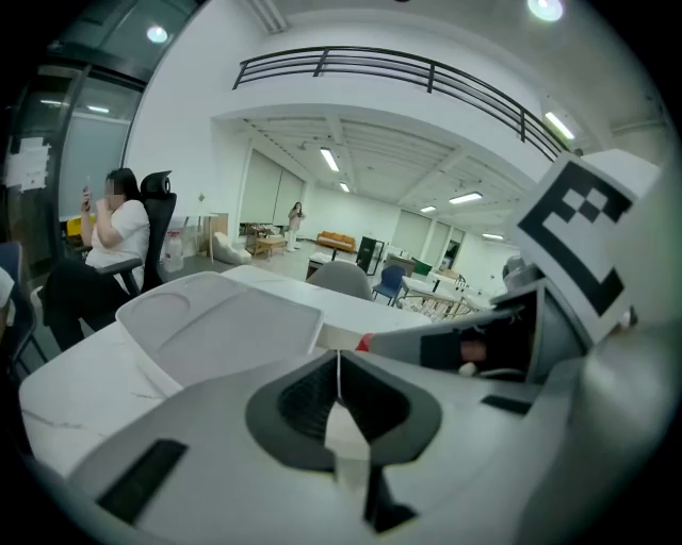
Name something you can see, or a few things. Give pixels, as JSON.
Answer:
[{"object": "balcony railing", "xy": [426, 73]}]

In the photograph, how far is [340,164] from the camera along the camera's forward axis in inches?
146.20

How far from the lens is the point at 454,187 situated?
304.8cm

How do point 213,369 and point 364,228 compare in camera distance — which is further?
point 364,228

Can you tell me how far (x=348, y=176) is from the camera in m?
4.35

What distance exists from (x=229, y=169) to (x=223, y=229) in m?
1.15

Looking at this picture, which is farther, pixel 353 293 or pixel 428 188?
pixel 428 188

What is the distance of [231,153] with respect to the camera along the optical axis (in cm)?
223.5

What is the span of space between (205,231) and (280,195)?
2903 millimetres

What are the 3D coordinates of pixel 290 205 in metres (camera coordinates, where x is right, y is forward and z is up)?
(-1.716, 5.253, 2.358)

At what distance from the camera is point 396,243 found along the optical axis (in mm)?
5092

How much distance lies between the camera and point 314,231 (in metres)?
5.34

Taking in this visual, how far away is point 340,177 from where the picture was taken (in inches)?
184.32

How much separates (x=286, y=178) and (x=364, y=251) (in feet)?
11.01

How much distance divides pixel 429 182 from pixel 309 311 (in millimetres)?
4056

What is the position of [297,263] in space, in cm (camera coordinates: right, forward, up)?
(-98.1, 371.1, 23.0)

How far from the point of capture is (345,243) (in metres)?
5.22

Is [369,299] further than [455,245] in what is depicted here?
No
